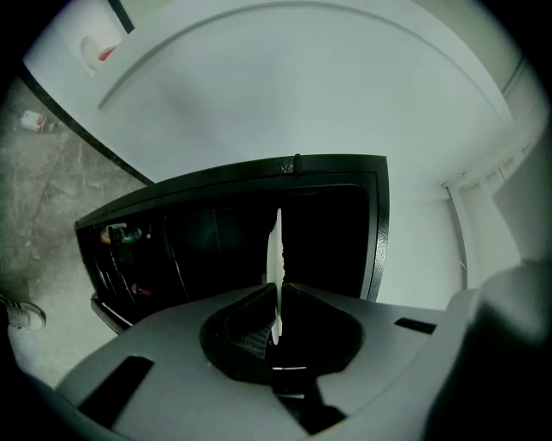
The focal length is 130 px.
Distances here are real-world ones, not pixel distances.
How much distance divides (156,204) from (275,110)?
470mm

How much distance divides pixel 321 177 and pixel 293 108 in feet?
1.417

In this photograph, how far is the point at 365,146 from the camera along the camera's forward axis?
526 mm

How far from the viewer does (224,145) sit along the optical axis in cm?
49.8

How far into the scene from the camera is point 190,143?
0.459 m

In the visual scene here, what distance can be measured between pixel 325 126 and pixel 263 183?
1.665 ft

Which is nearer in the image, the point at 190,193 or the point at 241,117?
the point at 190,193

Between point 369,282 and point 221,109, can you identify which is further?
point 221,109

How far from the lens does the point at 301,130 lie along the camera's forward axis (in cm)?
46.6

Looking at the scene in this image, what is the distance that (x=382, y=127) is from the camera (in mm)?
408

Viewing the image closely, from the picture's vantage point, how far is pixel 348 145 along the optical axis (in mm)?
532

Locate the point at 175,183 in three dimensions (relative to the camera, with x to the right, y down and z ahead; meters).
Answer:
(-0.130, -0.047, 0.139)

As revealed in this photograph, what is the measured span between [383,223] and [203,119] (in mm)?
621

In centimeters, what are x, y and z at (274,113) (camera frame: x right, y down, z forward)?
(-0.8, -38.7, 39.5)

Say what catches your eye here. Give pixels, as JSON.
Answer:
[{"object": "plate", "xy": [276, 258]}]

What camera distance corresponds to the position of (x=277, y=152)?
55.8cm

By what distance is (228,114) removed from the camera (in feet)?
1.274

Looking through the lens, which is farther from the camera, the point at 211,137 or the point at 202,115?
the point at 211,137
